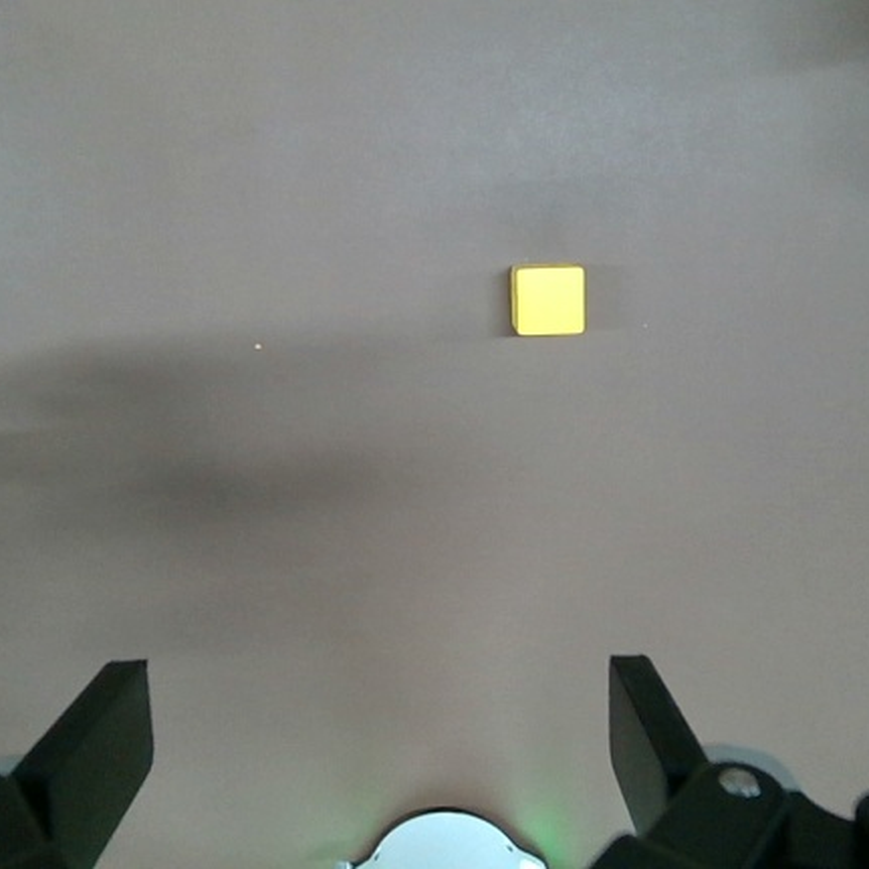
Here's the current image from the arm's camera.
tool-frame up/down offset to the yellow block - Up by 3.3in
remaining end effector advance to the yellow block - 16.7in
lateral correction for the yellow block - Right by 3.9in
